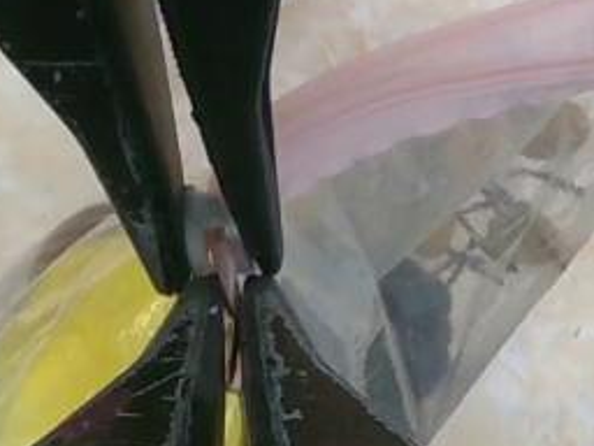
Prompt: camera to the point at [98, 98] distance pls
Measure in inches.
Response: From the viewpoint of this photo, the point at [98, 98] is 4.4 in away.

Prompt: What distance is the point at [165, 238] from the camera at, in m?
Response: From the lens, the point at [165, 238] is about 0.135 m away.

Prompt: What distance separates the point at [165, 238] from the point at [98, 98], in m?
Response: Between the point at [165, 238] and the point at [98, 98], the distance is 0.029 m.

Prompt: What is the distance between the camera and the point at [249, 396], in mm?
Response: The point at [249, 396] lies at roughly 108 mm from the camera.

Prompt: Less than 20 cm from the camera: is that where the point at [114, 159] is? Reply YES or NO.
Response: YES.

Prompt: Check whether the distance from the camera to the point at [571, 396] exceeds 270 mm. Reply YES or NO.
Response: YES.

